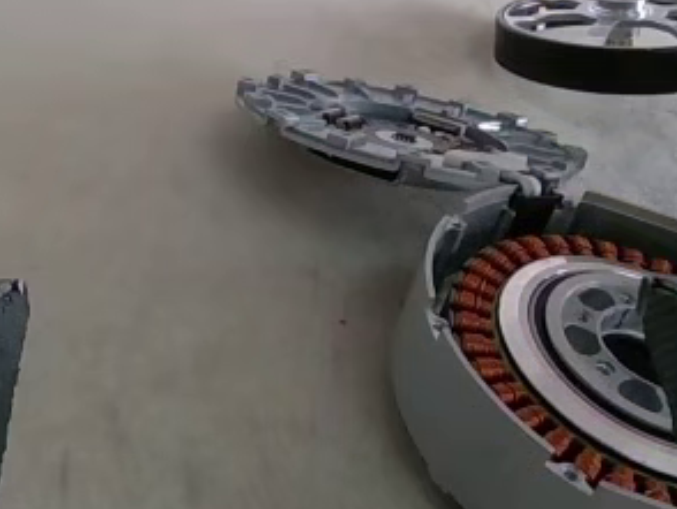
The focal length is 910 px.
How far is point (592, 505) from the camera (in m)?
0.123
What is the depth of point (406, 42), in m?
0.288
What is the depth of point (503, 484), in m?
0.133
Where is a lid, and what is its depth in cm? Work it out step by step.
Location: (374, 143)
Endpoints: (239, 89), (567, 179)
Size in pixels = √((567 - 239)² + (179 - 89)²) = 340 px
Actual size ≈ 7.5 cm
Depth = focal length · actual size / size in pixels = 910 · 7.5 / 340 = 20.1 cm
